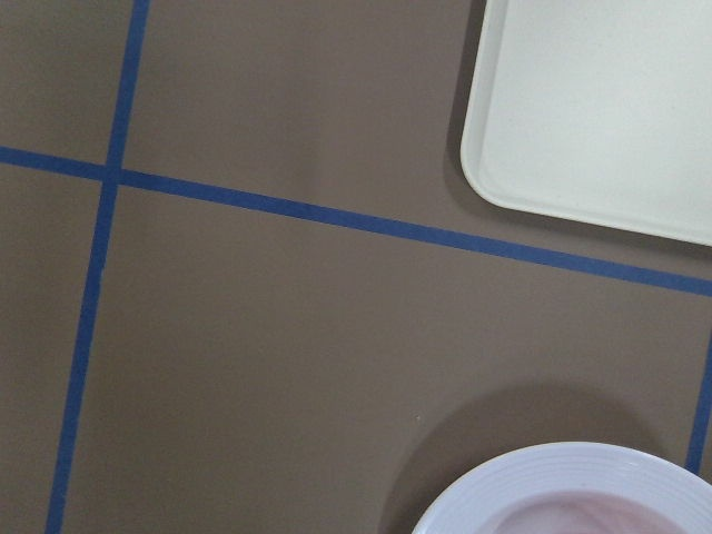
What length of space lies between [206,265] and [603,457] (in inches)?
10.53

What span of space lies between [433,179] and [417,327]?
9.4cm

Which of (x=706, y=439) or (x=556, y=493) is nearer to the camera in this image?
(x=556, y=493)

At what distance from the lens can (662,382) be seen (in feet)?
1.09

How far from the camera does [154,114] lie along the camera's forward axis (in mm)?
324

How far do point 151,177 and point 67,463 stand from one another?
7.41 inches

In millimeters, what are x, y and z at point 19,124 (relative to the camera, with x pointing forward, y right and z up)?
(323, -211, 91)

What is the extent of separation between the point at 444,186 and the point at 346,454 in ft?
0.59

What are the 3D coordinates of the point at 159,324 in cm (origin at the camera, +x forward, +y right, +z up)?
(32.5, -12.4, -3.4)

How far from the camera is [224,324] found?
32.6 centimetres

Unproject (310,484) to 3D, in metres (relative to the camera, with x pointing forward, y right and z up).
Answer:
(0.328, -0.029, -0.136)

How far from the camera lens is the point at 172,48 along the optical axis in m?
0.32

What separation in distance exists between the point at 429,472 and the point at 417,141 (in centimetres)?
21.0

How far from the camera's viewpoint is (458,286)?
329mm

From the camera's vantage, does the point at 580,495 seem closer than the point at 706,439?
Yes

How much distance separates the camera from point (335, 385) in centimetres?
32.8

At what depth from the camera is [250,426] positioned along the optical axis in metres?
0.33

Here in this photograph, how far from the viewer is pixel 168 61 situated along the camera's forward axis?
324 mm

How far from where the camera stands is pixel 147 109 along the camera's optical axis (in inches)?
12.76
